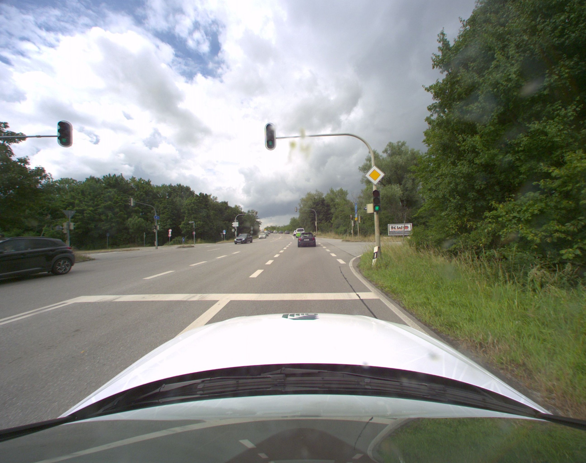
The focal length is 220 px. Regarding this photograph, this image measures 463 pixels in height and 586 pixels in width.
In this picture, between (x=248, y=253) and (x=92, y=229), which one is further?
(x=92, y=229)

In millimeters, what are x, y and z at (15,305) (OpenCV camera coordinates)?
(-6235, 1655, 4848)

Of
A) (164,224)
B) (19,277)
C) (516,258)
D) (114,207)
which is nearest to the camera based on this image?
(516,258)

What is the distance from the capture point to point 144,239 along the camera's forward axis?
43.4 meters

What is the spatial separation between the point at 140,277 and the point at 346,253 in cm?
1111

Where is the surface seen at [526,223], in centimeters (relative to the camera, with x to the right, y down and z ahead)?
(653, -20, 624)

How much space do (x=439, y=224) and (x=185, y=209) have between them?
47137 mm

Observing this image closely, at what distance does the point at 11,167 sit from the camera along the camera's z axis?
13234 mm

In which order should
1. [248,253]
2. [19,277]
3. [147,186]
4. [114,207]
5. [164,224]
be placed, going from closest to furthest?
[19,277] → [248,253] → [114,207] → [164,224] → [147,186]

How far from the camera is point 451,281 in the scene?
5.32m

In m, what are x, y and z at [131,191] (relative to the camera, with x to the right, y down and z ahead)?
(-38.36, -8.91, 50.79)

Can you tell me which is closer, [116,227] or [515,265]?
[515,265]

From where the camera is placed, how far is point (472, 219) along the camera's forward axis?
8.93 m

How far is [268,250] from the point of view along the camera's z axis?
18.3 metres

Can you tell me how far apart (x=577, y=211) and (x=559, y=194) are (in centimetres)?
116

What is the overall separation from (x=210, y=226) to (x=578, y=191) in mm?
50167

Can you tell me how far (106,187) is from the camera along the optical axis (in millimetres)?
46680

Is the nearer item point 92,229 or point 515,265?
point 515,265

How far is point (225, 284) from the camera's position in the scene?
6.39m

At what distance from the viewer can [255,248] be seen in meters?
22.2

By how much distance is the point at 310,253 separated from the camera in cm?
1518

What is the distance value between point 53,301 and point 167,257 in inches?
429

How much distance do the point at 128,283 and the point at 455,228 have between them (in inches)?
504
